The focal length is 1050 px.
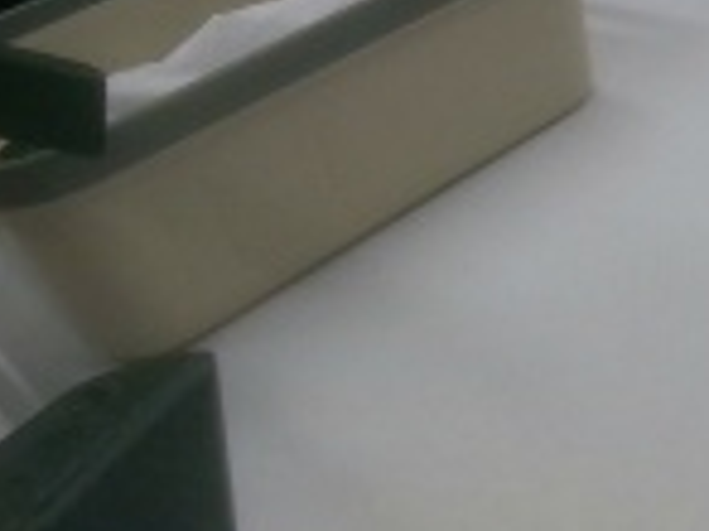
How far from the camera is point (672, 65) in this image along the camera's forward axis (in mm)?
475

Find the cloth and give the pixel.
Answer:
(262, 12)

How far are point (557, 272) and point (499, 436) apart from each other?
0.270ft

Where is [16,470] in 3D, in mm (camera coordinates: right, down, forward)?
(-22, 14, 77)

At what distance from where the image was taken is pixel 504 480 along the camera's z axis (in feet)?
0.946

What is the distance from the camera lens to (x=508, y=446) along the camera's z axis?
0.299 m

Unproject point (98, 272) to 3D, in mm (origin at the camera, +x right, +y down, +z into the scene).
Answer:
(-82, 3, 378)

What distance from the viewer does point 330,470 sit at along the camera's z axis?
1.043 ft

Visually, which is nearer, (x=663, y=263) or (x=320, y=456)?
(x=320, y=456)

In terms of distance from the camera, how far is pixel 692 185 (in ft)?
1.259

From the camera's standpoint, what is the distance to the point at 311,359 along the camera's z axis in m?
0.370

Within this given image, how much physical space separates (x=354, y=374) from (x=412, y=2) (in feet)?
0.464

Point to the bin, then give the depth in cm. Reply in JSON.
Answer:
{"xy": [373, 108], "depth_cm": 40.8}

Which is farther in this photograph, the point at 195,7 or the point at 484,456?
the point at 195,7

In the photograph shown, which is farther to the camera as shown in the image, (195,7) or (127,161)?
(195,7)

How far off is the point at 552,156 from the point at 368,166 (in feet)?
0.262

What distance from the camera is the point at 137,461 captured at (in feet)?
0.266

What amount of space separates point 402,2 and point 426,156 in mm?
63

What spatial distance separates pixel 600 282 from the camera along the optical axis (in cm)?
35.2
